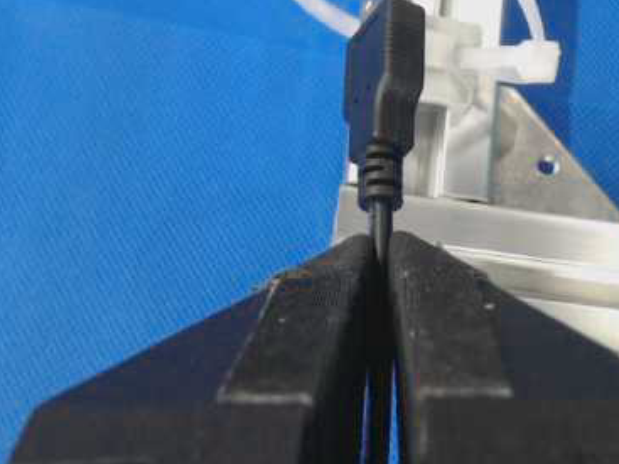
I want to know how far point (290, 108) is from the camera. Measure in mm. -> 257 mm
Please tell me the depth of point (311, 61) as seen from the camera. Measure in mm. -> 262 mm
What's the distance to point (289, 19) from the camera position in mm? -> 266 mm
